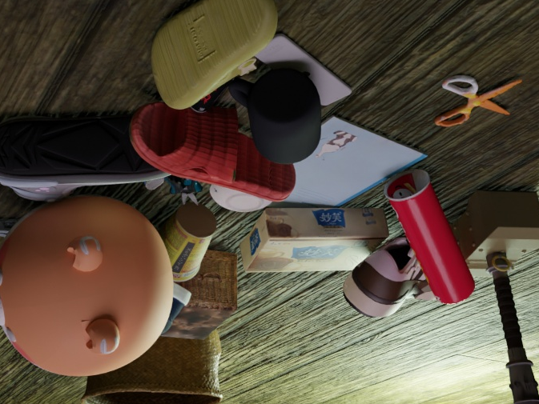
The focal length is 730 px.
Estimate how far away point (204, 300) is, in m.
1.316
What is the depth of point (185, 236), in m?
1.133
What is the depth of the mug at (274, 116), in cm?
87.1
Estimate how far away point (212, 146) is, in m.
0.890
